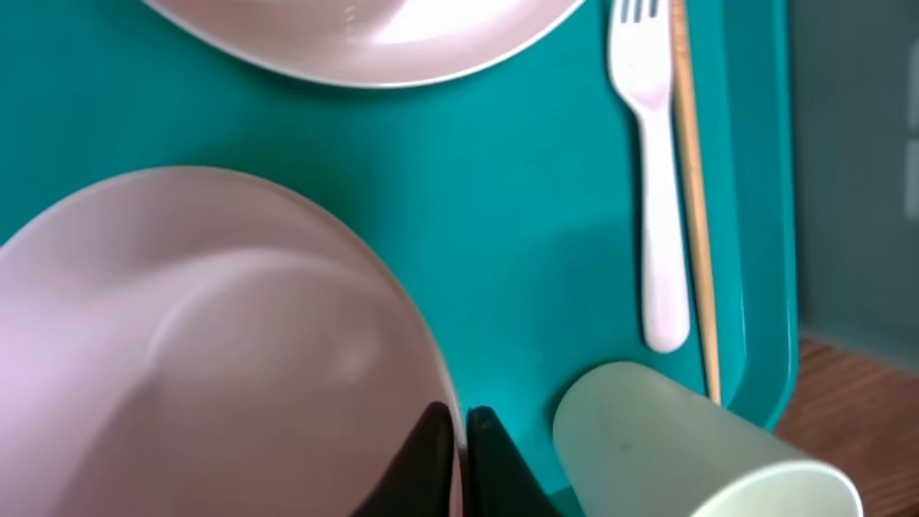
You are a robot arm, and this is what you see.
**Question:** I want to know the distance between the gripper fingertips and the cup at (675, 453). (Unit: centimetres)
**Answer:** 8.8cm.

**Question:** Robot, is the tray at (532, 216) under 5.2cm from your finger tips?
**Answer:** No.

